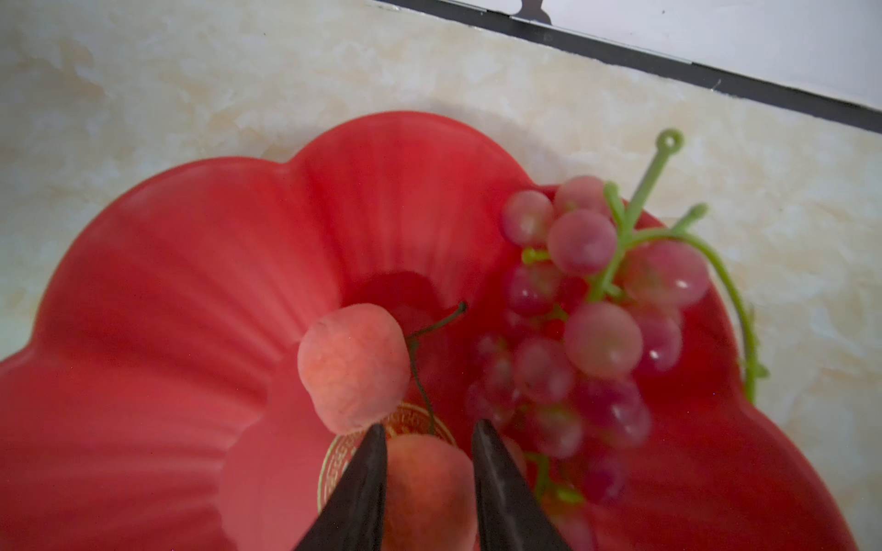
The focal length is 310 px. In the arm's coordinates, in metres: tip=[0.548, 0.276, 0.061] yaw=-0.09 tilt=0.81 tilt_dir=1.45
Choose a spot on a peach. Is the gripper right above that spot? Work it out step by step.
Peach: at (427, 484)
Where the gripper would land: (426, 435)
Offset right in the picture ≈ 0.001 m
Offset up in the picture ≈ -0.011 m
Picture right, in the arm's axes = (cos(yaw), sin(yaw)) = (cos(-0.09), sin(-0.09)) = (0.996, -0.090)
Picture up, in the arm's axes = (-sin(yaw), cos(yaw)) = (0.090, 0.996)
Move = offset right × picture right + offset up × picture up = 0.001 × (0.996, -0.090) + (-0.011) × (0.090, 0.996) = (0.000, -0.011) m
Target = tip + move = (0.548, 0.276) + (0.000, -0.011) = (0.548, 0.265) m
Length of the move = √(0.000² + (-0.011)²) = 0.011 m
Lined up (within 0.02 m)? 0.011 < 0.02, so yes
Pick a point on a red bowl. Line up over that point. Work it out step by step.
Red bowl: at (167, 285)
Where the gripper would land: (426, 435)
Offset right in the picture ≈ -0.089 m
Offset up in the picture ≈ 0.045 m
Picture right, in the arm's axes = (cos(yaw), sin(yaw)) = (cos(-0.09), sin(-0.09)) = (0.996, -0.090)
Picture up, in the arm's axes = (-sin(yaw), cos(yaw)) = (0.090, 0.996)
Move = offset right × picture right + offset up × picture up = -0.089 × (0.996, -0.090) + 0.045 × (0.090, 0.996) = (-0.085, 0.053) m
Target = tip + move = (0.548, 0.276) + (-0.085, 0.053) = (0.463, 0.329) m
Length of the move = √((-0.085)² + 0.053²) = 0.100 m
Already lined up (within 0.02 m)? 0.100 ≥ 0.02, so no
